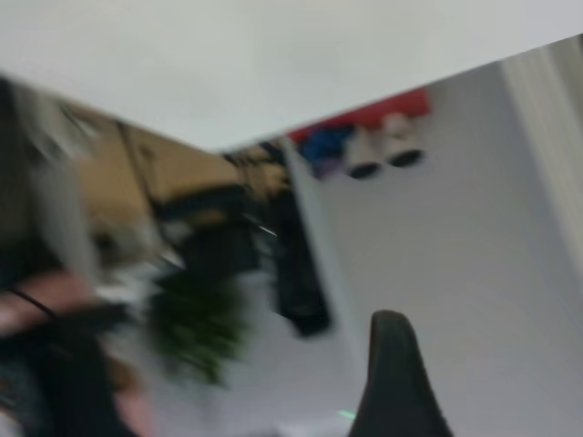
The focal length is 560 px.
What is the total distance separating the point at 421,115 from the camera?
1536 mm

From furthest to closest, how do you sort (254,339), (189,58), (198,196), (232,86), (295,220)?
(254,339), (295,220), (198,196), (232,86), (189,58)

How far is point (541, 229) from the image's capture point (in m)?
1.395

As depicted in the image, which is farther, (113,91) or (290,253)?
(290,253)

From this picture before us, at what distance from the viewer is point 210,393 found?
12.791 feet

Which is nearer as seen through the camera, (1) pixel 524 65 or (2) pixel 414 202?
(1) pixel 524 65

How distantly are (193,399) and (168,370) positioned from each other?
26.3 centimetres

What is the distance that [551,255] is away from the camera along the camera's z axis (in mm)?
1383

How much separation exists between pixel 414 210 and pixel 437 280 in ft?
0.656

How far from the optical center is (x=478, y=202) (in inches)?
57.64

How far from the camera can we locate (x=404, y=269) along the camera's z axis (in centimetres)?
153.9

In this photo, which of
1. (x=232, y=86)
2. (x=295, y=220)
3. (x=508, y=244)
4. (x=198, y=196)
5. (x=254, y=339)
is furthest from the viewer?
(x=254, y=339)

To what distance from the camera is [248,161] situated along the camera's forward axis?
3.087 meters

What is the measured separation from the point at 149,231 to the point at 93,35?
113.68 inches

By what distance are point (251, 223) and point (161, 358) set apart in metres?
1.395

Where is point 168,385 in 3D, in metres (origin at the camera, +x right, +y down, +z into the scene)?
(-0.877, 1.098, 3.835)

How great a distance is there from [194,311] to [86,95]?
3527 mm

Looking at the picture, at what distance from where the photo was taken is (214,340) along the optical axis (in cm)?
389.7

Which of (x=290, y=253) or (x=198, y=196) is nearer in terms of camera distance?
(x=198, y=196)

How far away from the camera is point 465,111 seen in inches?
58.67

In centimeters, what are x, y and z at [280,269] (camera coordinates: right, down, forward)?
(-11.1, 28.0, 354.6)

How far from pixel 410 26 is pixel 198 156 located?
102.24 inches

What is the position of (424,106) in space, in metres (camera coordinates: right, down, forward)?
(0.344, -0.320, 1.513)
